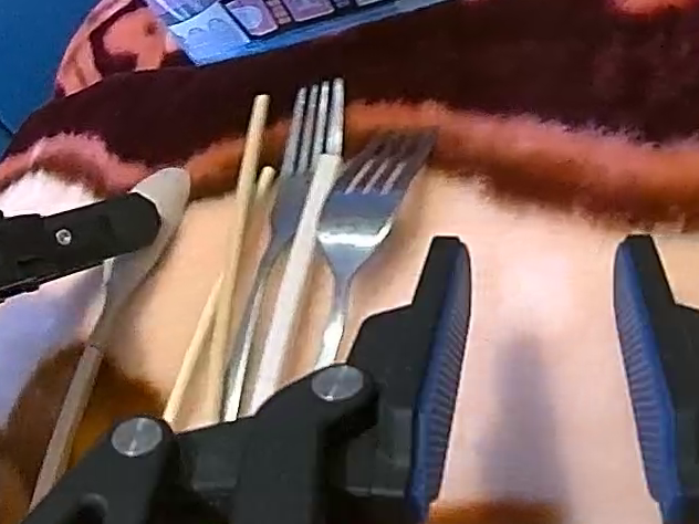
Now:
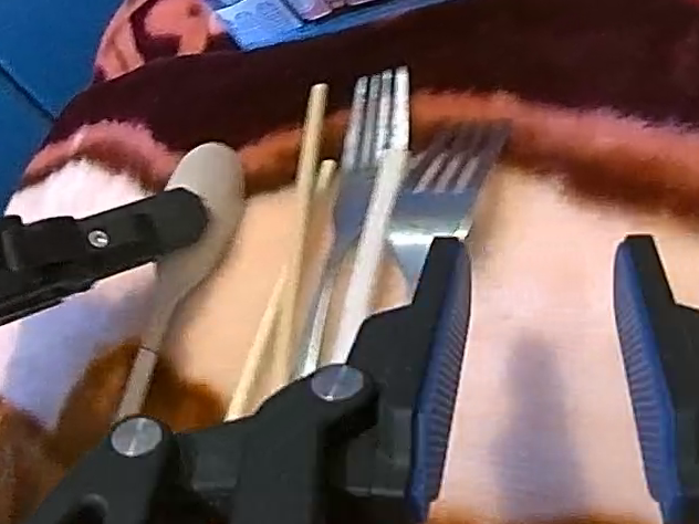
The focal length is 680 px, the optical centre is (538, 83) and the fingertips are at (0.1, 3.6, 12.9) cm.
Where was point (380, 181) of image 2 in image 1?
[313, 186]
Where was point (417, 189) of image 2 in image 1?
[346, 192]
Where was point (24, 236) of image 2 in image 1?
[3, 231]
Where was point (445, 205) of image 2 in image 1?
[371, 206]
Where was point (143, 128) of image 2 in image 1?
[97, 140]
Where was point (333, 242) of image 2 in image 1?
[269, 243]
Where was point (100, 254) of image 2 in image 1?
[64, 253]
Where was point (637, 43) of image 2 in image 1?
[563, 55]
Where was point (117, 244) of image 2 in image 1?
[80, 244]
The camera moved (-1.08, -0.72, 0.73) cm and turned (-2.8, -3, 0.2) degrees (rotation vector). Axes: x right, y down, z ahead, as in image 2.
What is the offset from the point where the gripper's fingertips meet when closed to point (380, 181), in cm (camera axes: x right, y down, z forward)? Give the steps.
Same point in image 1: (313, 186)
Lens distortion: small
Corrected for the turn = (313, 186) rotated by (2.8, 3, -0.2) degrees = (353, 152)
Disparity in y = 152 − 181 = -29 px
Pixels from centre = 152 − 83 = 69 px
Depth = (focal length × move down − pixels from centre × move ahead) ÷ disparity = (680 × (-0.72) − 69 × 0.73) ÷ (-29) = (-489.6 − 50.37) ÷ (-29) = -539.97 ÷ (-29) = 18.6 cm
Right of the camera = (x − centre x) × depth ÷ focal length = (380 − 538) × 18.6 ÷ 680 = -4.3 cm
Down from the camera = (y − centre y) × depth ÷ focal length = (181 − 83) × 18.6 ÷ 680 = 2.7 cm
From the fingertips = (right, down, depth) − fingertips = (-4.3, 2.7, 18.6) − (0.1, 3.6, 12.9) = (-4.4, -0.9, 5.7) cm
Would closing now pinch that exact spot? no
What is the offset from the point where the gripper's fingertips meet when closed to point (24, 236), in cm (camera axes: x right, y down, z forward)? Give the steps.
Same point in image 1: (3, 231)
Lens distortion: too large to triangulate
Depth by eye ≈ 13.5 cm
Right of the camera ≈ -13.2 cm
Down from the camera ≈ 3.9 cm
From the fingertips = (right, down, depth) − fingertips = (-13.2, 3.9, 13.5) − (0.1, 3.6, 12.9) = (-13.3, 0.3, 0.6) cm
Would closing now pinch that exact spot? no
